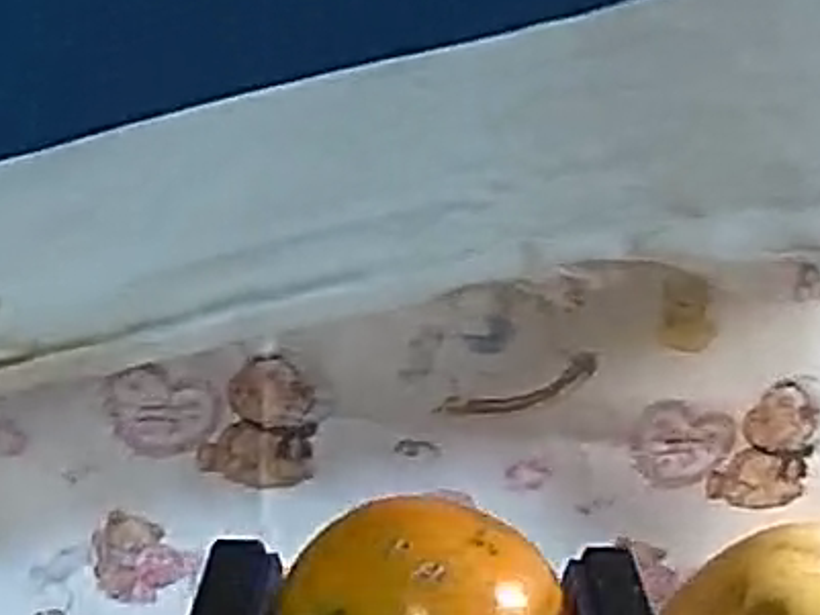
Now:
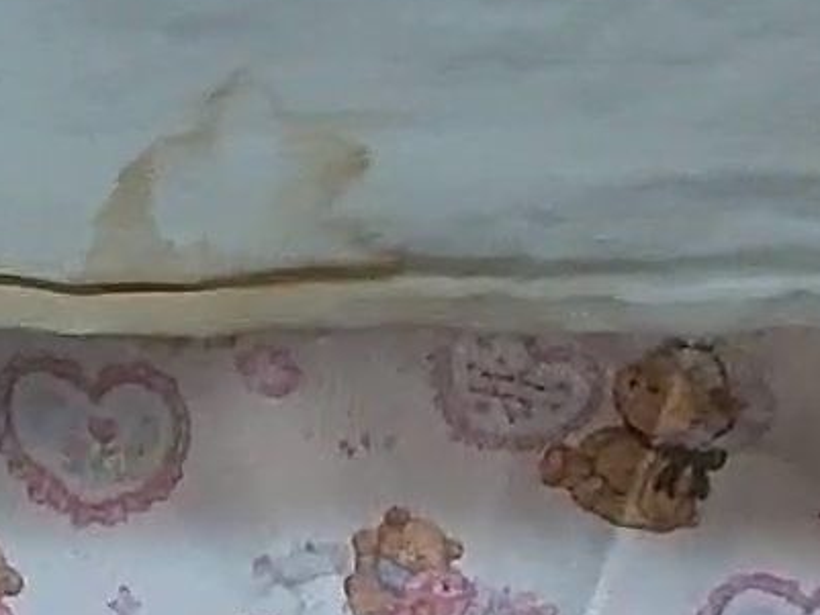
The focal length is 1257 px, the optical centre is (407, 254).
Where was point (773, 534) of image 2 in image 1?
[370, 469]
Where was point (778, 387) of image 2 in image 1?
[330, 371]
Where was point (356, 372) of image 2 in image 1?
[61, 425]
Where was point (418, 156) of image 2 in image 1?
[28, 289]
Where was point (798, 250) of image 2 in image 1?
[247, 291]
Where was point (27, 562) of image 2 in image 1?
out of view
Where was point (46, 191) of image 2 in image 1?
out of view
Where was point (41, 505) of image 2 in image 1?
out of view
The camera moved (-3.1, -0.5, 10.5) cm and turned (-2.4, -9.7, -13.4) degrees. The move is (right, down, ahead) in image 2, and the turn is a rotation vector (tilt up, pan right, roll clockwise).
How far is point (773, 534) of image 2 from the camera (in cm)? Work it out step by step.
In image 1: (370, 469)
Lens distortion: too large to triangulate
Estimated depth ≈ 20.7 cm
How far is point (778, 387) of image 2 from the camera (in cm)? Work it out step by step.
In image 1: (330, 371)
Lens distortion: too large to triangulate
Estimated depth ≈ 19.6 cm
